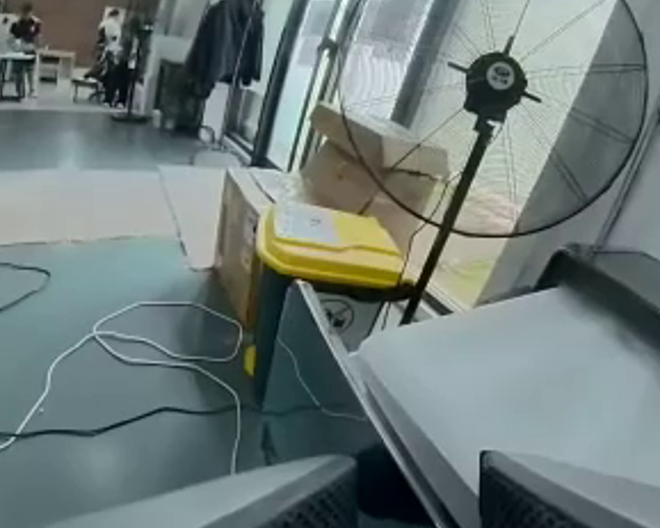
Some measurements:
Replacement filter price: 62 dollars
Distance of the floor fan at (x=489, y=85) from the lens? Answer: 75 centimetres
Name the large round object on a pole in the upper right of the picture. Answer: A black pedestal fan.
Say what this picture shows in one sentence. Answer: It shows an indoor work area with a yellow-lidded bin, cardboard boxes, a large fan and cables on the floor.
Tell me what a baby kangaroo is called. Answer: A baby kangaroo is called a joey.
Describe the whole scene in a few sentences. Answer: This is an indoor space with a dark greenish floor, where loose cables lie on the left and a bin with a yellow lid stands near the middle beside cardboard boxes. A large black fan stands by the windows on the right, next to a grey surface in the foreground. People and furniture are visible in the far background at the upper left.
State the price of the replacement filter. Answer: The replacement filter costs 62 dollars.
